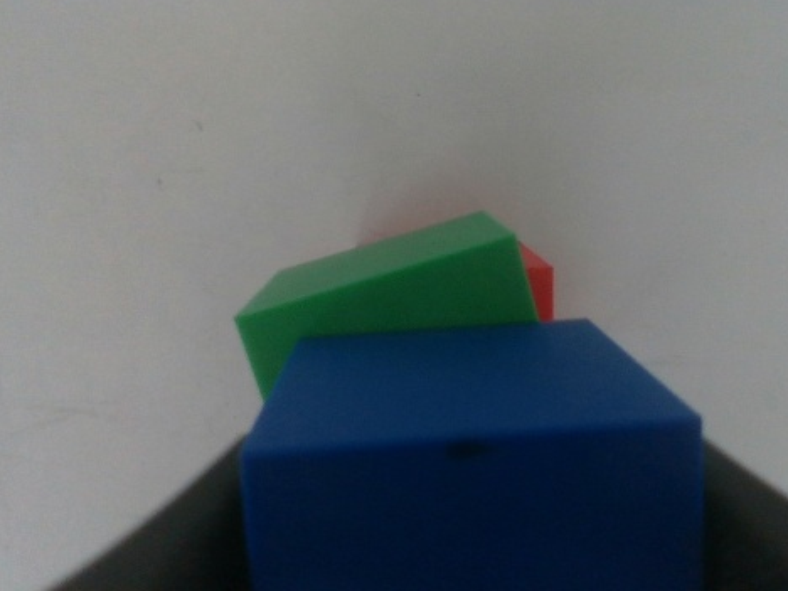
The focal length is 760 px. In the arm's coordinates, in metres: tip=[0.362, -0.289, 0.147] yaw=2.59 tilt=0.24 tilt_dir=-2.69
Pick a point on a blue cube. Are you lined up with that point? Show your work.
Blue cube: pixel (470, 465)
Going straight down, the gripper lands at: (468, 485)
Gap right in the picture ≈ -0.004 m
Gap up in the picture ≈ 0.014 m
Picture right, in the arm's axes = (cos(yaw), sin(yaw)) = (cos(2.59), sin(2.59)) = (-0.852, 0.524)
Picture up, in the arm's axes = (-sin(yaw), cos(yaw)) = (-0.524, -0.852)
Move = gap right × picture right + gap up × picture up = -0.004 × (-0.852, 0.524) + 0.014 × (-0.524, -0.852) = (-0.004, -0.014) m
Goal = tip + move = (0.362, -0.289) + (-0.004, -0.014) = (0.358, -0.303) m
Distance to move = √((-0.004)² + (-0.014)²) = 0.015 m
Lined up (within 0.02 m)? 0.015 < 0.02, so yes
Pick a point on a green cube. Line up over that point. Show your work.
Green cube: pixel (386, 297)
Going straight down, the gripper lands at: (468, 485)
Gap right in the picture ≈ -0.011 m
Gap up in the picture ≈ 0.027 m
Picture right, in the arm's axes = (cos(yaw), sin(yaw)) = (cos(2.59), sin(2.59)) = (-0.852, 0.524)
Picture up, in the arm's axes = (-sin(yaw), cos(yaw)) = (-0.524, -0.852)
Move = gap right × picture right + gap up × picture up = -0.011 × (-0.852, 0.524) + 0.027 × (-0.524, -0.852) = (-0.005, -0.029) m
Goal = tip + move = (0.362, -0.289) + (-0.005, -0.029) = (0.357, -0.318) m
Distance to move = √((-0.005)² + (-0.029)²) = 0.029 m
Lined up before the move (within 0.02 m)? 0.029 ≥ 0.02, so no
